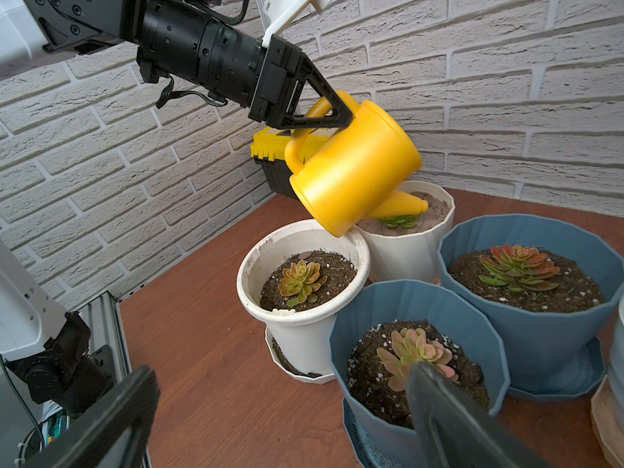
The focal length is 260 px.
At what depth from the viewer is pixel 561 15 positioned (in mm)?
419

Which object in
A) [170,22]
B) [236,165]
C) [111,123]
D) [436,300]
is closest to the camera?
[170,22]

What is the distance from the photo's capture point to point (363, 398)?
0.256 m

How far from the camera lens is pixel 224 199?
0.825 m

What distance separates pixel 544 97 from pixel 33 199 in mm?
1012

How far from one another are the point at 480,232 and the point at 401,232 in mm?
89

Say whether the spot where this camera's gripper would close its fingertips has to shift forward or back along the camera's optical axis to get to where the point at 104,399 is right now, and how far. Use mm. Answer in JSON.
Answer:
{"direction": "back", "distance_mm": 22}

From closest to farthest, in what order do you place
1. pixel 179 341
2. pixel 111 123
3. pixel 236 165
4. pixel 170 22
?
1. pixel 170 22
2. pixel 179 341
3. pixel 111 123
4. pixel 236 165

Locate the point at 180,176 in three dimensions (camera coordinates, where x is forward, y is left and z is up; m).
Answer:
(0.716, 0.379, 0.154)

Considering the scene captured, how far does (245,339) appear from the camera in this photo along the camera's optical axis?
1.441 ft

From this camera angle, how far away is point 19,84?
1.517 feet

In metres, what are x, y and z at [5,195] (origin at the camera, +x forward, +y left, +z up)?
(0.487, 0.651, 0.076)

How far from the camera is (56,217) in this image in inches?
21.75

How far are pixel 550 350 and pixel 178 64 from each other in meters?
0.408

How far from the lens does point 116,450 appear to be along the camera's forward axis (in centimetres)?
7.2

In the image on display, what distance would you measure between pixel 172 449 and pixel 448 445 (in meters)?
0.398

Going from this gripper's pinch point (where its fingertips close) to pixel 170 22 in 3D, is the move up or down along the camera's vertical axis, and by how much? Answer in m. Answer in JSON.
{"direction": "up", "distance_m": 0.222}

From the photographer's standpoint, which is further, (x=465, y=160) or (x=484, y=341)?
(x=465, y=160)

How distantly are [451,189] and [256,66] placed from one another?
22.07 inches

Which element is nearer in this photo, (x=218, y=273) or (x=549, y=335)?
(x=549, y=335)

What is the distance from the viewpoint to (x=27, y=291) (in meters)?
0.314

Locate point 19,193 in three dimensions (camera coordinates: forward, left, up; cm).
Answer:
(50.1, 63.6, 8.2)

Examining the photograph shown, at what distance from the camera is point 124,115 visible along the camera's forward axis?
59.1cm

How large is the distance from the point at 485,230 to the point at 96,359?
2.211ft

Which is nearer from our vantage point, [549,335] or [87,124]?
[549,335]

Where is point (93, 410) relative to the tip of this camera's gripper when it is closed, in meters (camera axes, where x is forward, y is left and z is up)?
(-0.026, 0.052, 0.002)

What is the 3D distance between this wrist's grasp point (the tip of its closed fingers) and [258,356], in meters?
0.348
